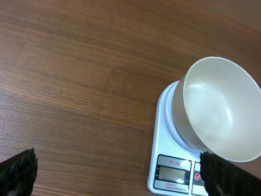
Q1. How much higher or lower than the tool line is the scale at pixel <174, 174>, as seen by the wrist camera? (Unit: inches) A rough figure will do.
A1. 7 inches down

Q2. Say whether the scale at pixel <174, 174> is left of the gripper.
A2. No

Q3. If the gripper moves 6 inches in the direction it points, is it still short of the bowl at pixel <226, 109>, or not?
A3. Yes

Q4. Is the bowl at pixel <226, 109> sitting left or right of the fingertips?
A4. Right

